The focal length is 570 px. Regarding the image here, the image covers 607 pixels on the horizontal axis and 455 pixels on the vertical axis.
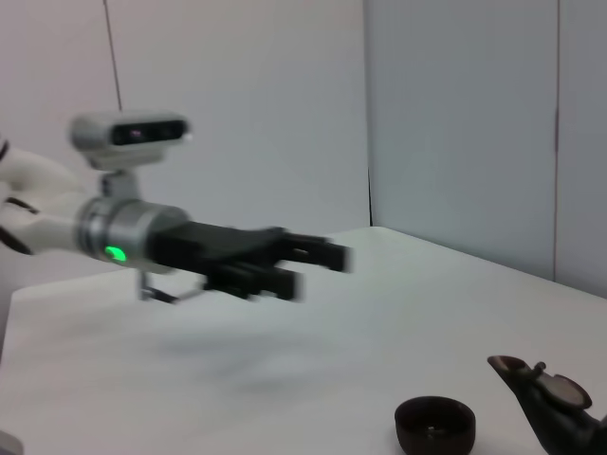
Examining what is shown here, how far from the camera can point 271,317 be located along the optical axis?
635 mm

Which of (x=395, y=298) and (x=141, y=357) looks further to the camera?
(x=395, y=298)

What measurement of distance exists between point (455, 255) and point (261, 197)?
0.32 m

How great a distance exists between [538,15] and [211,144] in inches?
18.94

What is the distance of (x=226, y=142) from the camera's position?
0.89 meters

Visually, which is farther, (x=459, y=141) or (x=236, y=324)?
(x=459, y=141)

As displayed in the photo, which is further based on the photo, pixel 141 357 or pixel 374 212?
pixel 374 212

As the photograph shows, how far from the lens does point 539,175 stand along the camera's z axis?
69.8cm

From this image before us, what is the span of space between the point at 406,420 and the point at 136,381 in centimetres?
25.1

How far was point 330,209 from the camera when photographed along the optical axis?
3.260 ft

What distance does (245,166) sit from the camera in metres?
0.91

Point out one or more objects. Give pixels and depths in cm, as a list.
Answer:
- teacup (434, 423): 38.8 cm

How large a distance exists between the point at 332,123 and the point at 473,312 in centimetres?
45.7

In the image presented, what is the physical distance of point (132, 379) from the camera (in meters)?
0.51

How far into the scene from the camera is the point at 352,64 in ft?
3.14

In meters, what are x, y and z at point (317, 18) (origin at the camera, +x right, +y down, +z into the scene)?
(0.012, -0.333, 0.914)

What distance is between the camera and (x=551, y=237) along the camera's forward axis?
69.9cm

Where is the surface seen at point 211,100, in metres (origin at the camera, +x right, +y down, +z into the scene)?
(-0.148, -0.195, 0.869)
